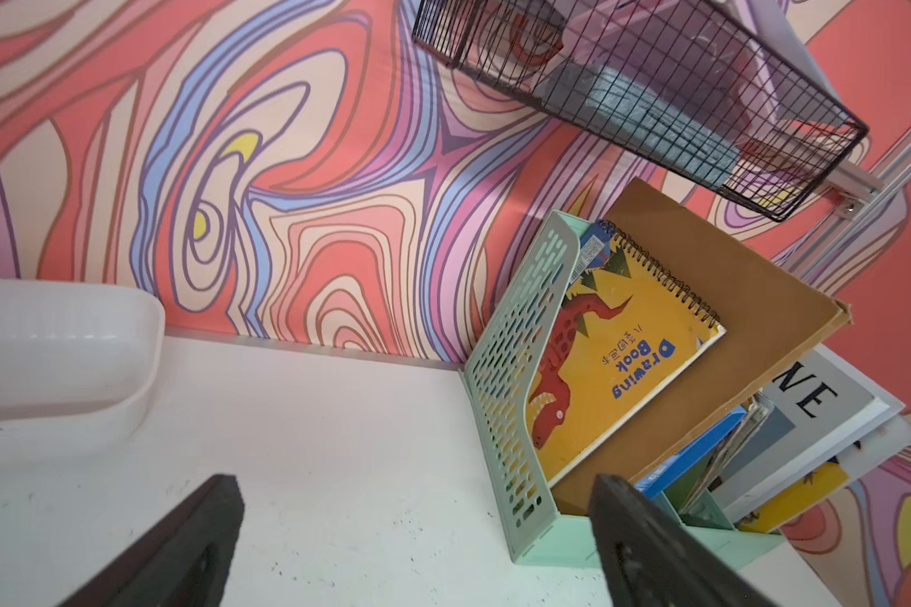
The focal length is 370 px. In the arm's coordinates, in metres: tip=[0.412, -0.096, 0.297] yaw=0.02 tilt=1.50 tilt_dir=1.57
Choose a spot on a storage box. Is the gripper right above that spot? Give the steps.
Storage box: pixel (776, 315)
Spot straight below the gripper: below the image
Error right in the image ~ 0.293 m
Error up in the image ~ 0.184 m
Image right, in the arm's axes = (cos(yaw), sin(yaw)) = (cos(0.02), sin(0.02)) = (1.000, 0.020)
Image up, in the arm's axes = (-sin(yaw), cos(yaw)) = (-0.020, 1.000)
Move = error right * image right + error up * image up = 0.293 * (1.000, 0.020) + 0.184 * (-0.020, 1.000) = (0.289, 0.190) m
Goal = tip + move = (0.412, -0.096) + (0.289, 0.190) = (0.701, 0.094) m
Distance to move = sqrt(0.289**2 + 0.190**2) = 0.346 m
Lined up (within 0.02 m)? 0.346 >= 0.02, so no
